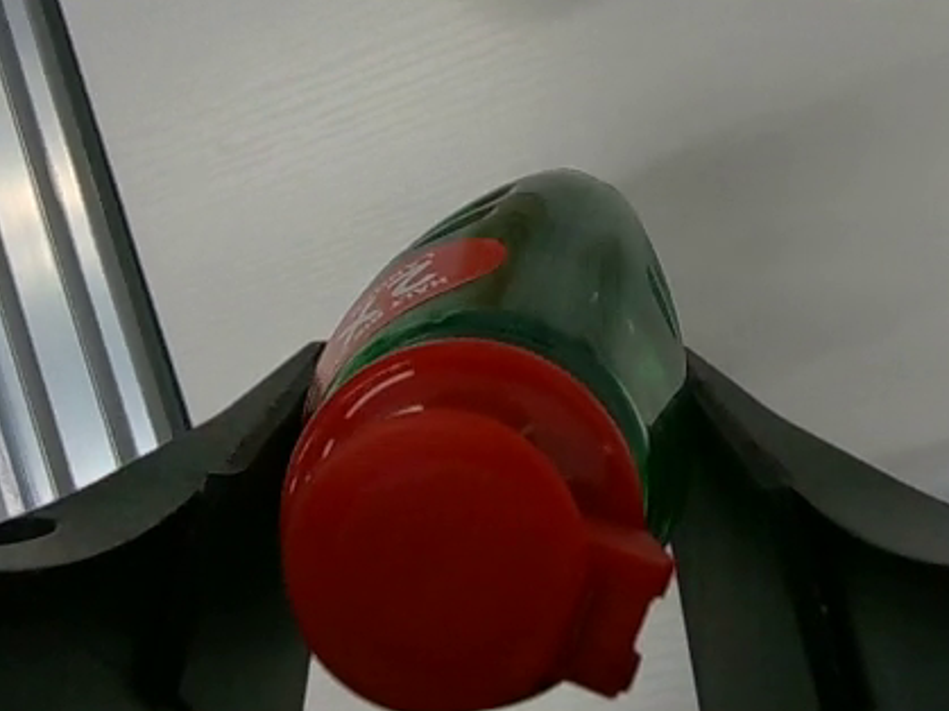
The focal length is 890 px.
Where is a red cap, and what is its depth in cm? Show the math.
Position in the image: (454, 533)
Endpoints: (448, 343), (496, 707)
Apparent size = √((496 − 448)² + (707 − 343)²) = 367 px
Physical size ≈ 3.1 cm
Depth = focal length × physical size ÷ apparent size = 890 × 3.1 ÷ 367 = 7.5 cm
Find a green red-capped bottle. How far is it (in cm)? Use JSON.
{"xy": [569, 288], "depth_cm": 10.7}
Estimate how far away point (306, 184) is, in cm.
33.6
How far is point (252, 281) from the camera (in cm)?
33.8
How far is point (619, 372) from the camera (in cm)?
9.6
